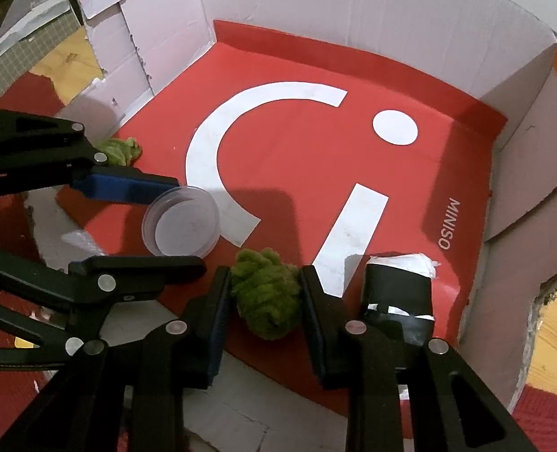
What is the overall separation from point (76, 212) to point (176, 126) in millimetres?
93

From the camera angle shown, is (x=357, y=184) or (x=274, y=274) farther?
(x=357, y=184)

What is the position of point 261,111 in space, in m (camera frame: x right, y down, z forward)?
(-0.012, -0.079, 0.182)

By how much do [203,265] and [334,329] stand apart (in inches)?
2.55

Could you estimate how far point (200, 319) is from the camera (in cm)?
8.6

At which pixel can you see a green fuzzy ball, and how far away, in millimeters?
(268, 297), 100 millimeters

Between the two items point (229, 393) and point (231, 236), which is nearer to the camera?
point (229, 393)

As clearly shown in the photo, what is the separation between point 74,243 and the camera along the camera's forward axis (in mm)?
125

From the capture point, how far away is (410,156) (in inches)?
6.32

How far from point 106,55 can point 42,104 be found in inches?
7.43

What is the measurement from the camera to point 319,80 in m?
0.192

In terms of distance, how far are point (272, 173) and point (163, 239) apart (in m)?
0.072

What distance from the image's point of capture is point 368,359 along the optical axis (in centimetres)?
6.6

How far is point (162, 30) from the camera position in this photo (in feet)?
0.550

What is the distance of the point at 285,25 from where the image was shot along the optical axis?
0.179 meters

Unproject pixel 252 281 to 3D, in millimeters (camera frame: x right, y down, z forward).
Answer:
(-10, 21, 106)

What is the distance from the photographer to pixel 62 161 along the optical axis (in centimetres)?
9.8

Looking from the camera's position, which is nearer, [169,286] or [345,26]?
[169,286]
